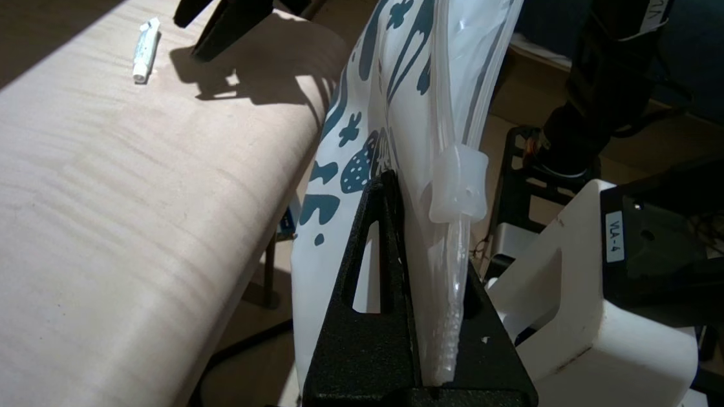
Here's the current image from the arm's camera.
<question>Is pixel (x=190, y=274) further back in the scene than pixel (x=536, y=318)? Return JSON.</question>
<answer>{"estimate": false}</answer>
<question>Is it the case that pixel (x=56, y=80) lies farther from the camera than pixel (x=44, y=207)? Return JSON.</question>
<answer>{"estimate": true}</answer>
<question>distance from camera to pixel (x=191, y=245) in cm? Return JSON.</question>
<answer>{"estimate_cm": 27.2}</answer>
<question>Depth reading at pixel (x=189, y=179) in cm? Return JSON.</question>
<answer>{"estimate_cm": 30.1}</answer>
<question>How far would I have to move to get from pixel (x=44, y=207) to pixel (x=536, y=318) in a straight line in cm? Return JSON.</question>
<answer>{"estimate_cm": 42.1}</answer>
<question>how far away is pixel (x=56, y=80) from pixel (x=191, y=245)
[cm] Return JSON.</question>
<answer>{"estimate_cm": 19.1}</answer>
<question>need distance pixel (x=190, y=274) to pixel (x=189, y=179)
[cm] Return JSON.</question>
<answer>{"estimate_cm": 7.4}</answer>
